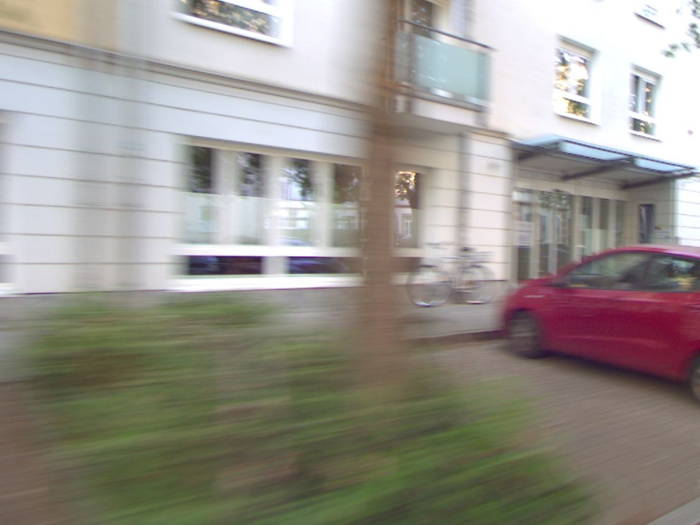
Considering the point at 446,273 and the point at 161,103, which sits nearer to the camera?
the point at 161,103

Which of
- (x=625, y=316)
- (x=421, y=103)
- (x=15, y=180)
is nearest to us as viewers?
(x=421, y=103)

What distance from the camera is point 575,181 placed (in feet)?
49.3

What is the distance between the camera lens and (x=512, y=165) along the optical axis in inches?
543

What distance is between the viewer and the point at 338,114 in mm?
9659

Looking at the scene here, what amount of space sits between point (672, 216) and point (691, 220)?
773 millimetres

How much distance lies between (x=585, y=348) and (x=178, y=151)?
5.67 m

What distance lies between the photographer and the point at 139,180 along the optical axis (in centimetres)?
815

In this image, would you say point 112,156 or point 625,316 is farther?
point 112,156

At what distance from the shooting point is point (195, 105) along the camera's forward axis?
8476 millimetres

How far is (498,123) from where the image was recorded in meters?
11.5

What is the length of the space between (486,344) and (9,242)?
574 cm

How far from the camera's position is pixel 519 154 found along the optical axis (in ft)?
40.4

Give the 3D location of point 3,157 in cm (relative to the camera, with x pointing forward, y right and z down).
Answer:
(750, -386, -114)

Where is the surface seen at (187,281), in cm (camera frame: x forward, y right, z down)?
(865, -214, 24)

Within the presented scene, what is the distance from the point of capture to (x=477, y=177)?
1129 centimetres

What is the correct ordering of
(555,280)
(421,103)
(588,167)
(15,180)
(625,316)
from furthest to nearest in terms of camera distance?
1. (588,167)
2. (15,180)
3. (555,280)
4. (625,316)
5. (421,103)

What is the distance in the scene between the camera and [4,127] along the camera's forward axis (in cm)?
750

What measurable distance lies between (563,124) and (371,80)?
10895 millimetres

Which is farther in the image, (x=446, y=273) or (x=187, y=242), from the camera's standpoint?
(x=446, y=273)

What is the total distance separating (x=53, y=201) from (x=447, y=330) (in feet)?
16.4

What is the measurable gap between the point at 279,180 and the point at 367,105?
12556mm

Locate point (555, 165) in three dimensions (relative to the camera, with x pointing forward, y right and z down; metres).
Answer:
(14.39, 4.97, -2.26)
